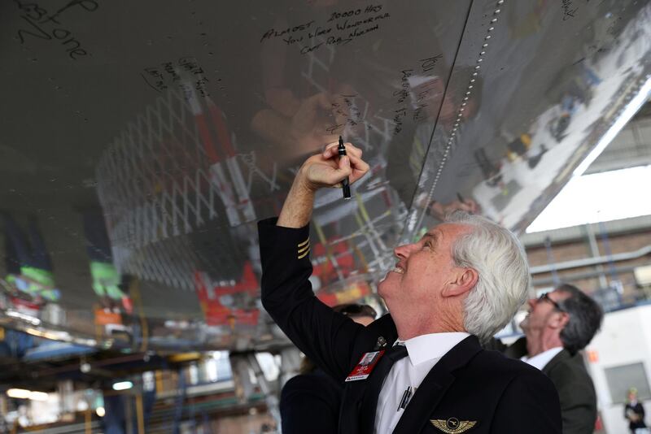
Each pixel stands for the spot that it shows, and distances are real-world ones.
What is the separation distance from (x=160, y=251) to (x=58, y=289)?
171 centimetres

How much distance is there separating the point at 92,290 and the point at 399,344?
14.1ft

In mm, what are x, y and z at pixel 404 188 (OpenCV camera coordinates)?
(459, -169, 4262)

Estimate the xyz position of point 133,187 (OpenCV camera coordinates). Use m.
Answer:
(-0.91, -0.14, 3.44)

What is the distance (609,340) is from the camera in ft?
81.3

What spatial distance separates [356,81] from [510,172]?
202cm

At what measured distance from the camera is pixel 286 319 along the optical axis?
257 centimetres

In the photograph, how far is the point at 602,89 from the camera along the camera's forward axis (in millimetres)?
3467

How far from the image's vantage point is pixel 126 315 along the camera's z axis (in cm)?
743

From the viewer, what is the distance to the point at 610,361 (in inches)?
968

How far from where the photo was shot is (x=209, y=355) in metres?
23.3

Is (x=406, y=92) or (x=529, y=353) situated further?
(x=529, y=353)

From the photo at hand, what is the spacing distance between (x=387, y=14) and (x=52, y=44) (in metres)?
1.01

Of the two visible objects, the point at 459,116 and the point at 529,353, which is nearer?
the point at 459,116

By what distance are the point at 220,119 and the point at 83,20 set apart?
0.87 metres

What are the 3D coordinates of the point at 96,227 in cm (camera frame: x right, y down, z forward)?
(-128, 6, 406)

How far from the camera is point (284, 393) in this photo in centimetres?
307

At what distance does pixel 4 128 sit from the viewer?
2652mm

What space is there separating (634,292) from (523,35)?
30197mm

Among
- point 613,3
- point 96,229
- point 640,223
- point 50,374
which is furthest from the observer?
point 640,223

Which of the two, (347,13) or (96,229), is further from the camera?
(96,229)

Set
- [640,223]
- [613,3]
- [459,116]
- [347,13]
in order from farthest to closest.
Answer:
[640,223] → [459,116] → [613,3] → [347,13]

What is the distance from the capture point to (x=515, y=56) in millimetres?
2828
